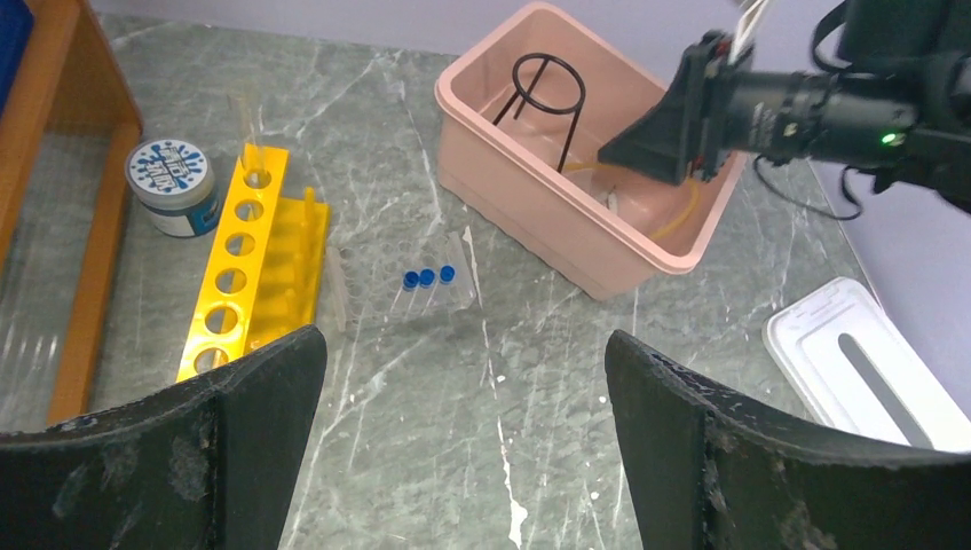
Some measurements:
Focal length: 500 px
quick check: the yellow tube rack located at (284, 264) left or right of the tool tip
Reply in plain English. Answer: It's left for the yellow tube rack.
Question for the scene: gripper goes 0.1 m ahead in its facing direction — is the yellow tube rack still beyond it? Answer yes or no. Answer: yes
